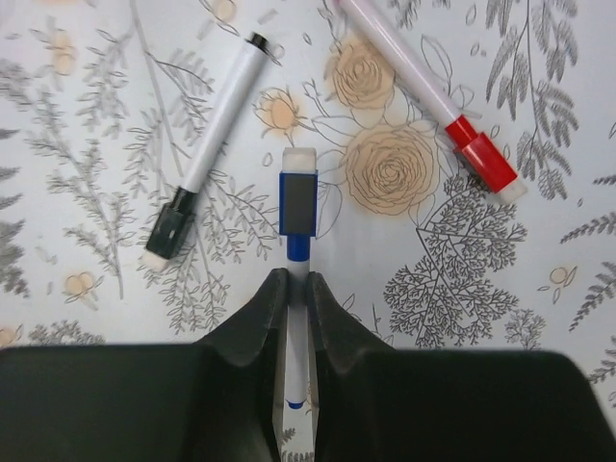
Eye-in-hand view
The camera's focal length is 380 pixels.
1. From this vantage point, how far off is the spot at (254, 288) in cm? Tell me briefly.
I'd say 18.2 cm.
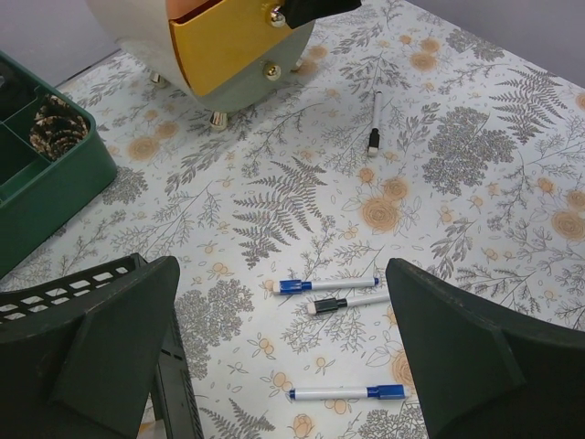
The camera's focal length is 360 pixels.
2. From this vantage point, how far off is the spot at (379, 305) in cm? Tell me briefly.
I'd say 37.2 cm.
